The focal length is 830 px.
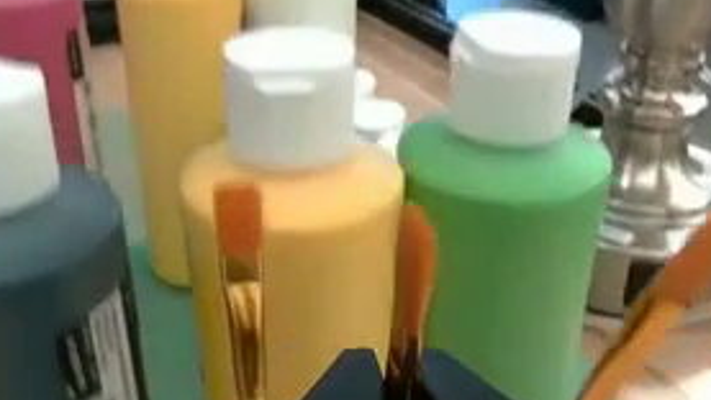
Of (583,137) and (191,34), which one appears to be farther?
(191,34)

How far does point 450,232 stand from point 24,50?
0.199 metres

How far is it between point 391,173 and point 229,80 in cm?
3.9

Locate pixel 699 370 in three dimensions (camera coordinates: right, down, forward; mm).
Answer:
(138, 69, 334)

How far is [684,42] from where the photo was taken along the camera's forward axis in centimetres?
34.8

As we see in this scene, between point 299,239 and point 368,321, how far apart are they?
0.097 ft

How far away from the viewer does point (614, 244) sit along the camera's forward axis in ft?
1.164

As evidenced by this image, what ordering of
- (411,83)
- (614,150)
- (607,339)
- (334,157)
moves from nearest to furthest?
1. (334,157)
2. (607,339)
3. (614,150)
4. (411,83)

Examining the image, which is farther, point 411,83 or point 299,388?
point 411,83

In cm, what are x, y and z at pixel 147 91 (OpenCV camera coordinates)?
(-8.3, -4.3, 33.4)

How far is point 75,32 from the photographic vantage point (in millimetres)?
321

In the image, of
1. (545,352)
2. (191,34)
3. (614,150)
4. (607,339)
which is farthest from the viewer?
(614,150)

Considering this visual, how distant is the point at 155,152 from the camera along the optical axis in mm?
349

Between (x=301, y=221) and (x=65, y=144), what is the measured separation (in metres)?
0.199

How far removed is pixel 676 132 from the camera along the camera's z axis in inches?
14.54

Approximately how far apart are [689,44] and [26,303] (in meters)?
0.292

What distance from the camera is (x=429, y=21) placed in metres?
0.689

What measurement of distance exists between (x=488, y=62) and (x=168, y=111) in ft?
0.630

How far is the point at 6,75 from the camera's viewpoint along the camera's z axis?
0.499 feet

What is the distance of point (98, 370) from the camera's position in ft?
0.526

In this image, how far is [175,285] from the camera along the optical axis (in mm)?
381

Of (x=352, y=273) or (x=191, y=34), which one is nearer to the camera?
(x=352, y=273)

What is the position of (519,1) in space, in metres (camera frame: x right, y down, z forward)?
(0.722, -0.872, 3.754)
